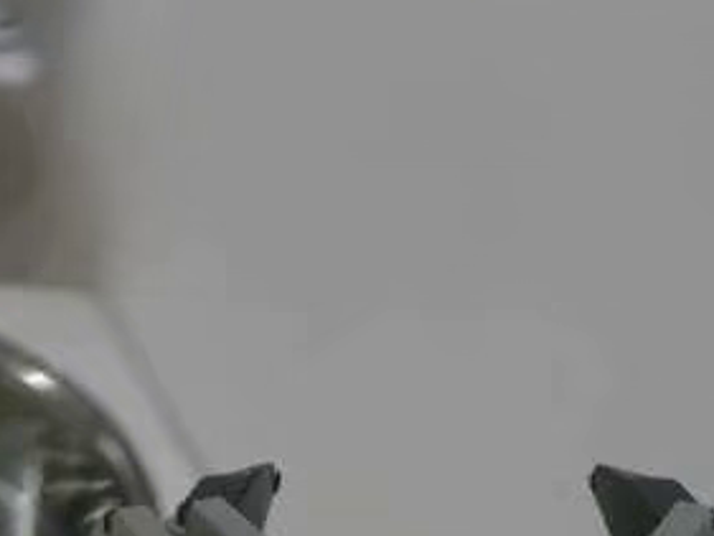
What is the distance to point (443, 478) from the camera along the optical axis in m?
0.51

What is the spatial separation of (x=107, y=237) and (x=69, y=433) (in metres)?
0.63

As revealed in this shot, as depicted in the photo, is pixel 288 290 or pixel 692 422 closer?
pixel 692 422

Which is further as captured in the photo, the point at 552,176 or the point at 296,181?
the point at 296,181

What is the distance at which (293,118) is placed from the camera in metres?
0.71

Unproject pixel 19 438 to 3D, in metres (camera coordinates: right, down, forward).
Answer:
(-0.157, 0.079, 0.393)

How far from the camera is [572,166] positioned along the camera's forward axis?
0.45 metres

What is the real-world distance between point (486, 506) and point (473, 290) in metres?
0.13

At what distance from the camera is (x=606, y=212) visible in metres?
0.43

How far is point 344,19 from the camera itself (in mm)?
666

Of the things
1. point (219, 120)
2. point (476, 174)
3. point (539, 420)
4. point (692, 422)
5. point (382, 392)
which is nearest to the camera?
point (692, 422)

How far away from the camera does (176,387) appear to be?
2.670 ft

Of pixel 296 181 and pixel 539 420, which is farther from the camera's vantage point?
pixel 296 181

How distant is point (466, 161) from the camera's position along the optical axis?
0.53 metres

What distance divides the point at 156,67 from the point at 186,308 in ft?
0.97

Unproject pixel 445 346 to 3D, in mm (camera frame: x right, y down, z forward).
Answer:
(57, 50, 522)

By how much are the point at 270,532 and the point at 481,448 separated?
251 mm

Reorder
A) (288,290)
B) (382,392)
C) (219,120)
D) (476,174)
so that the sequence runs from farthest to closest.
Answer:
(219,120) → (288,290) → (382,392) → (476,174)

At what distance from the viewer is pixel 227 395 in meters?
0.74

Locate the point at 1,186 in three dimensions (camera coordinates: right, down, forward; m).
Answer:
(-0.560, -0.128, 1.343)

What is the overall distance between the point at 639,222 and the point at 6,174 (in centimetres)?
115.2

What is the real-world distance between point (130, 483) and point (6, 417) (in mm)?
74

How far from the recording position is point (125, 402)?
0.77 meters
